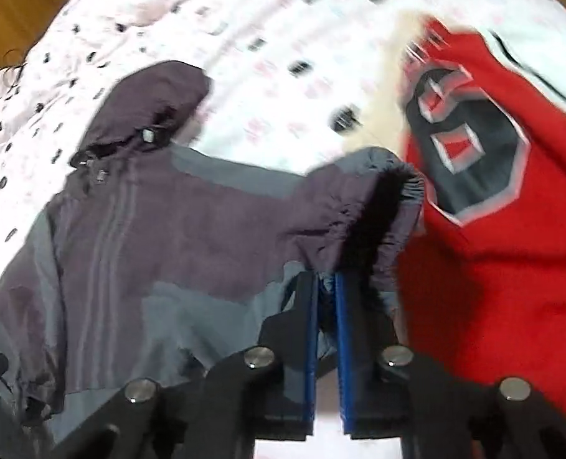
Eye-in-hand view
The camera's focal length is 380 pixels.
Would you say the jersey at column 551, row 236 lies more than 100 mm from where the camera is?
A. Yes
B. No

A.

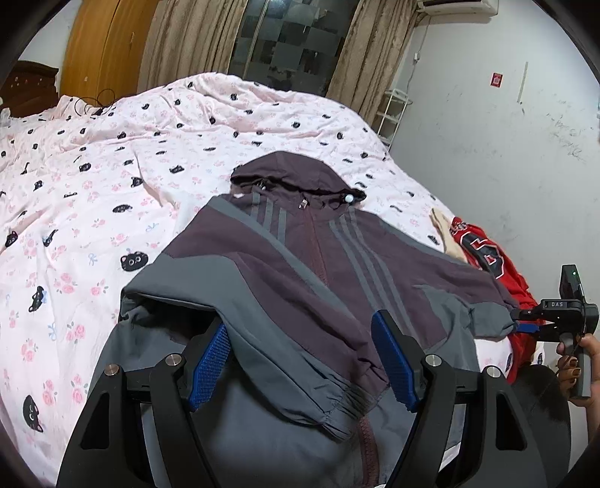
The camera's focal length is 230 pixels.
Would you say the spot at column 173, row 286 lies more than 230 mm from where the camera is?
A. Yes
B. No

B.

